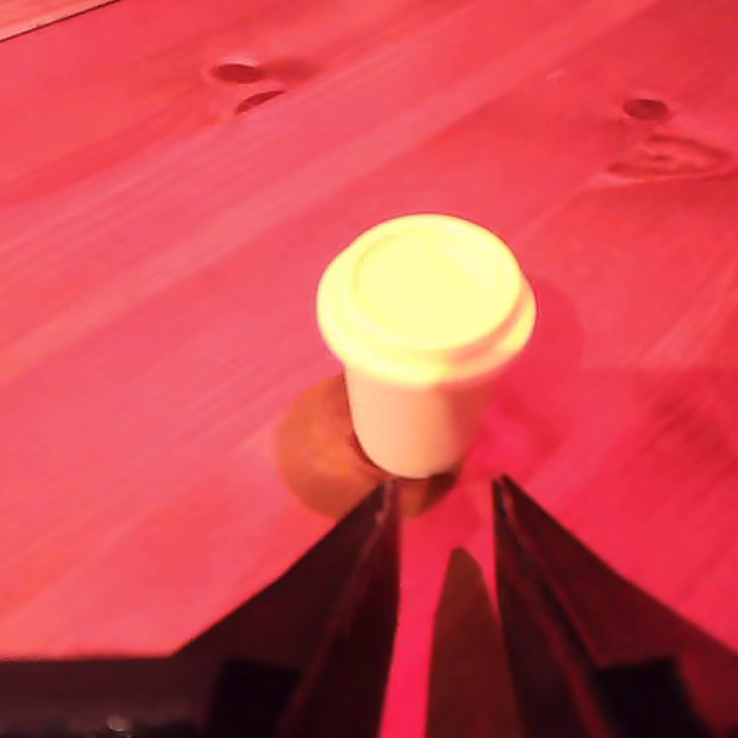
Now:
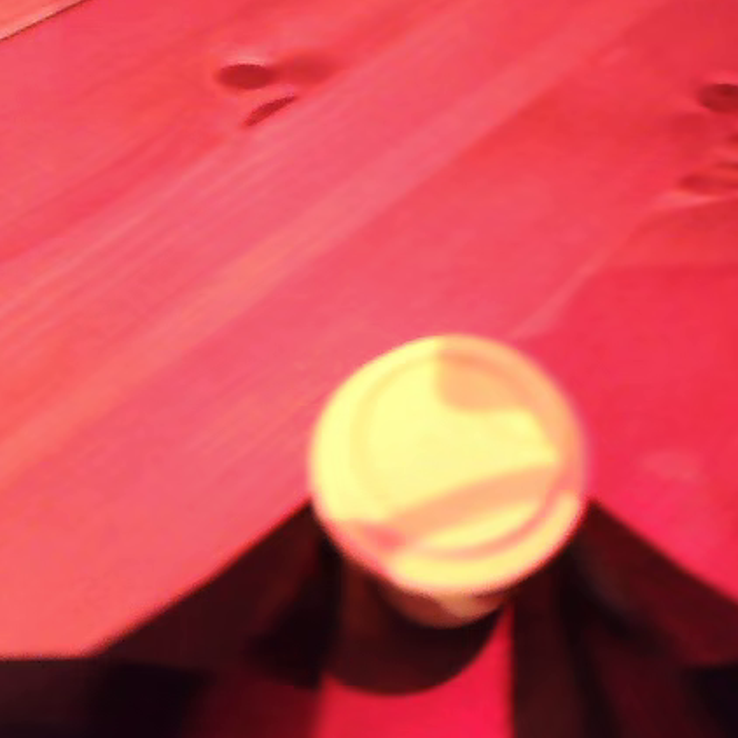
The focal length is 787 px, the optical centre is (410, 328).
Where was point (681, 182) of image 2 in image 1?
[609, 168]
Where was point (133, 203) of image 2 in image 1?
[139, 163]
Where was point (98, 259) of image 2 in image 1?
[109, 204]
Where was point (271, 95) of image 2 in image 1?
[261, 88]
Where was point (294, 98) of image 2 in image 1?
[281, 92]
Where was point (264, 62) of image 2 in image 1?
[254, 63]
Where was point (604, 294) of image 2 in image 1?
[546, 245]
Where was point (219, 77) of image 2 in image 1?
[214, 73]
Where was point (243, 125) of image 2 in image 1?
[236, 109]
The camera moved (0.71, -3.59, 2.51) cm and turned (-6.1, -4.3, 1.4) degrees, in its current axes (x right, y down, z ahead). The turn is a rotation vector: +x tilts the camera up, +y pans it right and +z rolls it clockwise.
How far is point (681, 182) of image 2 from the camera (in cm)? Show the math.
Match in image 1: (609, 168)
Lens distortion: small
Corrected for the turn = (609, 168) rotated by (6.1, 4.3, -1.4) degrees = (675, 68)
Disparity in y = 68 - 182 = -114 px
Pixels from centre = 68 - 328 = -260 px
Depth = (focal length * move down - pixels from centre * move ahead) / disparity = (787 * (-3.59) - (-260) * 2.51) / (-114) = (-2825.33 - (-652.6)) / (-114) = -2172.73 / (-114) = 19.1 cm
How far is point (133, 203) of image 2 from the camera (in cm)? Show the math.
Match in image 1: (139, 163)
Lens distortion: small
Corrected for the turn = (139, 163) rotated by (6.1, 4.3, -1.4) degrees = (192, 84)
Disparity in y = 84 - 203 = -119 px
Pixels from centre = 84 - 328 = -244 px
Depth = (focal length * move down - pixels from centre * move ahead) / disparity = (787 * (-3.59) - (-244) * 2.51) / (-119) = (-2825.33 - (-612.44)) / (-119) = -2212.89 / (-119) = 18.6 cm
